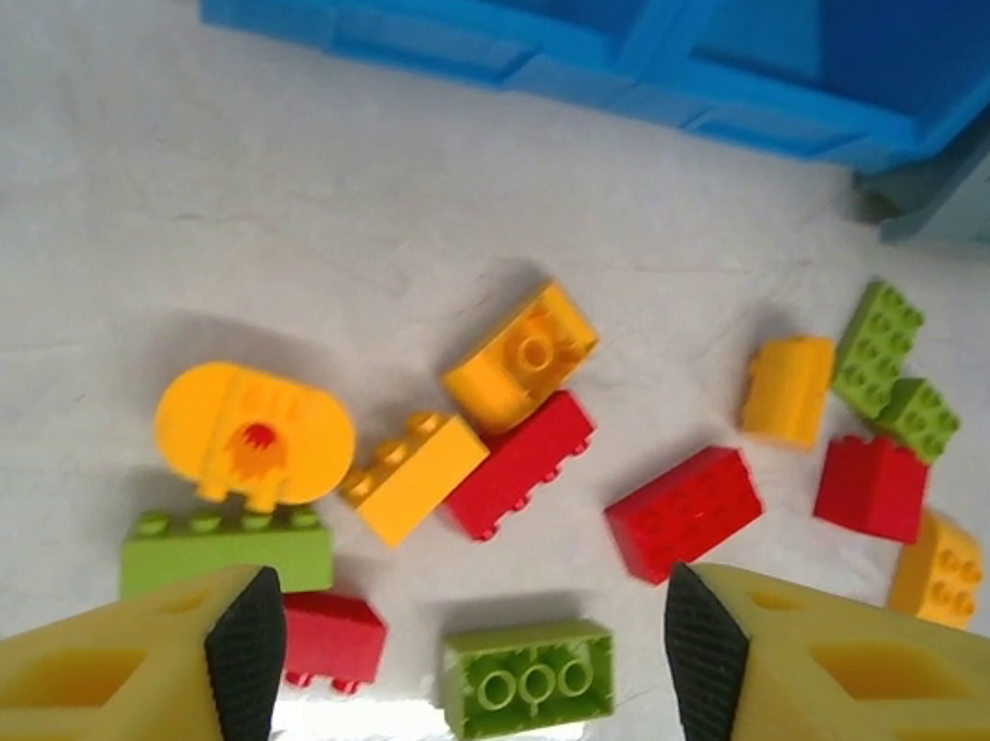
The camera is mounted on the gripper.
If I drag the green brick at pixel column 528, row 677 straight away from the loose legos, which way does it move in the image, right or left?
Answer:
left
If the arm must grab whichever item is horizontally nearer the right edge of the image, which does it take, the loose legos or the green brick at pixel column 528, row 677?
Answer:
the loose legos
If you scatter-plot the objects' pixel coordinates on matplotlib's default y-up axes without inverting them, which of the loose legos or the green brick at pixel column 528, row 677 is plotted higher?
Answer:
the green brick
